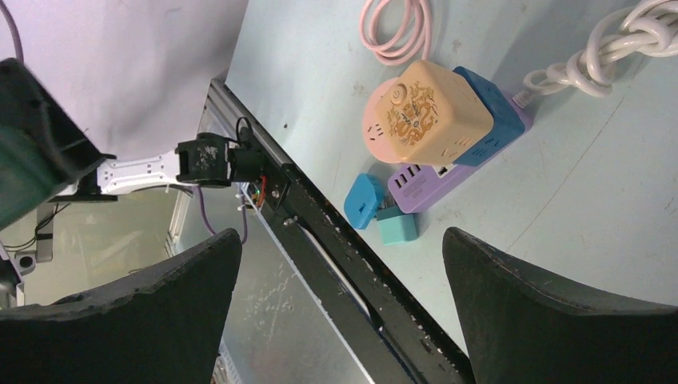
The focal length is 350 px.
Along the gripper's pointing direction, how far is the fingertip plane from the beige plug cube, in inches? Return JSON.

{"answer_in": 3.9}

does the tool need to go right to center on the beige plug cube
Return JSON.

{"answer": true}

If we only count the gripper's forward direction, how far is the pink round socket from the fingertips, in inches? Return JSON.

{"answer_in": 8.7}

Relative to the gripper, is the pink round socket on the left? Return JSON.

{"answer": false}

